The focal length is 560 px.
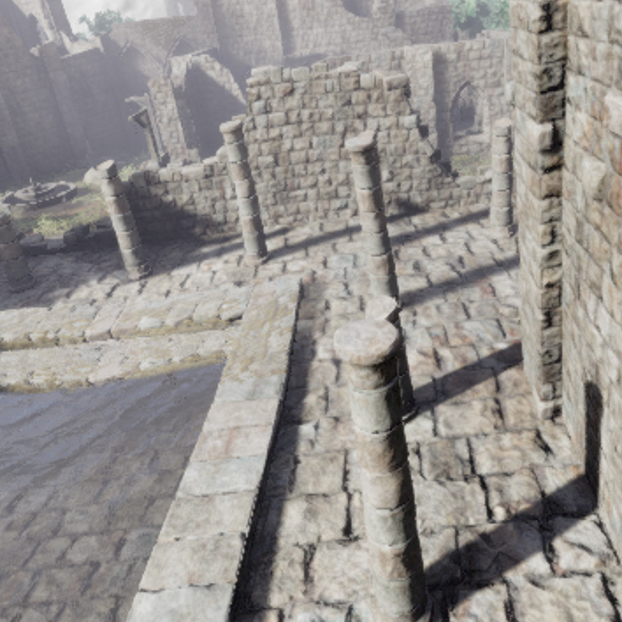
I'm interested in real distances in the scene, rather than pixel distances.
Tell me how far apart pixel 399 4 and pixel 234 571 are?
54504mm

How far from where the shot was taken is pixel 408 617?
680 centimetres

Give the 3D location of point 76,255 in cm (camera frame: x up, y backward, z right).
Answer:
(193, -1936, -747)

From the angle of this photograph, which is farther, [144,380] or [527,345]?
[144,380]

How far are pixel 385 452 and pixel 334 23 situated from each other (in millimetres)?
45203

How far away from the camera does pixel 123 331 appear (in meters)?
14.1

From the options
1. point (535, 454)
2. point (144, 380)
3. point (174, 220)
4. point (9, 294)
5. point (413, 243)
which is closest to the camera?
point (535, 454)

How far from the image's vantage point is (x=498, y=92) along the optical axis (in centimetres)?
2684

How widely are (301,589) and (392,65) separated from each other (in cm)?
2496

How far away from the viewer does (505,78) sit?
26286mm

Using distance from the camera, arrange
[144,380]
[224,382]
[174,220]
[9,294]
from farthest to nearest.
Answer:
[174,220]
[9,294]
[144,380]
[224,382]

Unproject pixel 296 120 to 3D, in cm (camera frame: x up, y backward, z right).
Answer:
(585, -1679, -42)

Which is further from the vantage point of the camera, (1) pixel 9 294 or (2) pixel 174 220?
(2) pixel 174 220

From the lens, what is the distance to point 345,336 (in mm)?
5254

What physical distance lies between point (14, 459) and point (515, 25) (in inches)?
441

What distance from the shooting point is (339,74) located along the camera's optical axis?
52.3 ft

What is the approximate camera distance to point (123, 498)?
10020mm

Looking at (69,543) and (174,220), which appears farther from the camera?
(174,220)

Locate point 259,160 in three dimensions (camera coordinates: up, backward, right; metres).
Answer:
(4.76, -17.54, -1.56)

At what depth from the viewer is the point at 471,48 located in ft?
84.9

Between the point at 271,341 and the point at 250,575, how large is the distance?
493 centimetres

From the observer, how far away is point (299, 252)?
649 inches

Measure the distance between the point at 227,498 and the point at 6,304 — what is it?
11101 mm
